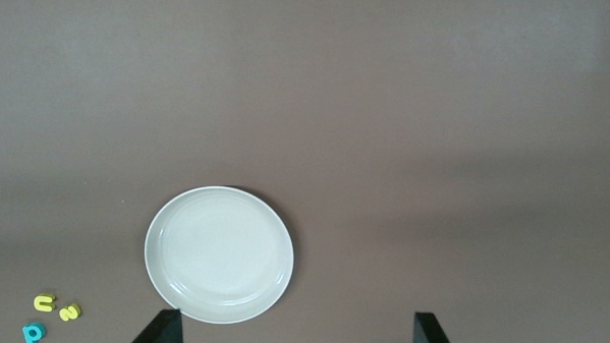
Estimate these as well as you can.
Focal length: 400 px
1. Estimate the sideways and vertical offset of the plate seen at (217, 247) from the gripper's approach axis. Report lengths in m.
left by 0.139 m; down by 0.082 m
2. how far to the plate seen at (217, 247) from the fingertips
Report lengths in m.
0.412 m
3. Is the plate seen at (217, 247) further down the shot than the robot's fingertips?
no
